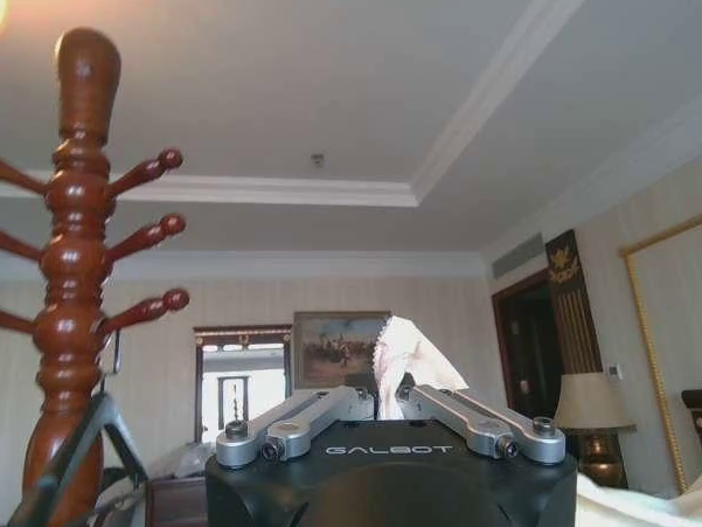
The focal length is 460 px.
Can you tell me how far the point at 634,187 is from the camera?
8.495 feet

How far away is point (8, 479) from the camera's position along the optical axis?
2993 millimetres

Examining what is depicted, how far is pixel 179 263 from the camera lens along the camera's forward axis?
366.9 cm

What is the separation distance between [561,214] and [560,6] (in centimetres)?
176.2

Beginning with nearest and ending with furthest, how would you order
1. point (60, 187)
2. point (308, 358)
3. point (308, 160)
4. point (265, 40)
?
point (60, 187) < point (265, 40) < point (308, 160) < point (308, 358)

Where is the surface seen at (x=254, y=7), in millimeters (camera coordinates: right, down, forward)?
(-351, -926, 1677)

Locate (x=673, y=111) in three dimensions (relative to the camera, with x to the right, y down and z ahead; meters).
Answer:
(1.592, -0.750, 2.275)

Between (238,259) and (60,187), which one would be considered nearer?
(60,187)

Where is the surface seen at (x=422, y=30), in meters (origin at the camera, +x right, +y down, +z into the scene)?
(0.282, -0.920, 1.836)

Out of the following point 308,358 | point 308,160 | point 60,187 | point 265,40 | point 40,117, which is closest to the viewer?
point 60,187

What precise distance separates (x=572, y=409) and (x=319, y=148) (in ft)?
6.684

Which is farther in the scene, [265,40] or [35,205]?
[35,205]

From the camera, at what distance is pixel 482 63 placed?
6.678ft

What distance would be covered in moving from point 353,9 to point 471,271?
288.4 centimetres

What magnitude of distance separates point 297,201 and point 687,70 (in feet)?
6.804

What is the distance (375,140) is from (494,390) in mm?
2454

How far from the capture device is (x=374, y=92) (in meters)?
2.173

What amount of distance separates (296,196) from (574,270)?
1.889 m

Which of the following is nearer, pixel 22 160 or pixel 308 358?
pixel 22 160

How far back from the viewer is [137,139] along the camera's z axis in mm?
2400

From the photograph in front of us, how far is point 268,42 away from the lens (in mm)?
1842

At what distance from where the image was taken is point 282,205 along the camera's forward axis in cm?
297.0

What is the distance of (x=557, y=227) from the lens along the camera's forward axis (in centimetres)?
323.0
